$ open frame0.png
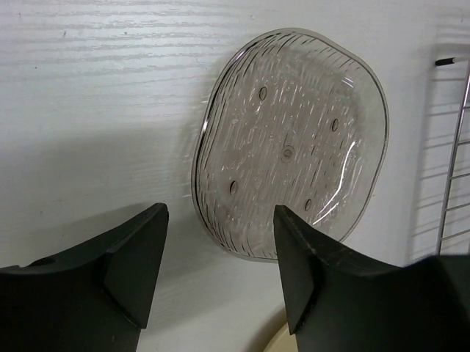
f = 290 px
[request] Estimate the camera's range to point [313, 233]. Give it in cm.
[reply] 10.1 cm.
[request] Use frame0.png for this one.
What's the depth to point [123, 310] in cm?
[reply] 9.0 cm.
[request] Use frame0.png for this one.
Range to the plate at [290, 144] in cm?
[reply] 19.9 cm.
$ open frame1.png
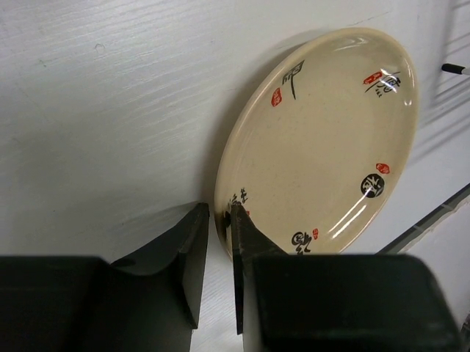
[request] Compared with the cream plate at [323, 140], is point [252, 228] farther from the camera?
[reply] No.
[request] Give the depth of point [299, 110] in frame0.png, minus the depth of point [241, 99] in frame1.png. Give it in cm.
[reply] 5.8 cm.
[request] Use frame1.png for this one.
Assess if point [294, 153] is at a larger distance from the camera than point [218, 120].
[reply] Yes.
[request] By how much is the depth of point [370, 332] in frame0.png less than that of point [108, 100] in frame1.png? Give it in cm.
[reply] 5.8 cm.
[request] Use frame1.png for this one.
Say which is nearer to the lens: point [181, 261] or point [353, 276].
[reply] Point [353, 276].
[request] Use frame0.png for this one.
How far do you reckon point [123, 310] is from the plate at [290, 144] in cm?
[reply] 14.8 cm.
